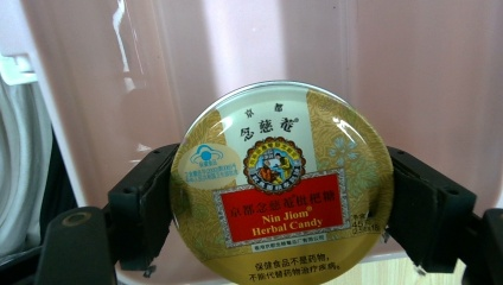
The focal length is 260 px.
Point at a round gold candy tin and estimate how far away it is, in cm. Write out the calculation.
Pixel: (281, 185)
Edges: (171, 182), (392, 182)
Apparent size = 392 - 171 = 221 px
Physical size: about 6.2 cm
Distance = focal length * physical size / apparent size = 260 * 6.2 / 221 = 7.3 cm
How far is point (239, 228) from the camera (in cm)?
7.4
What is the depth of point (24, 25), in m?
0.075
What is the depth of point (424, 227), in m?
0.063
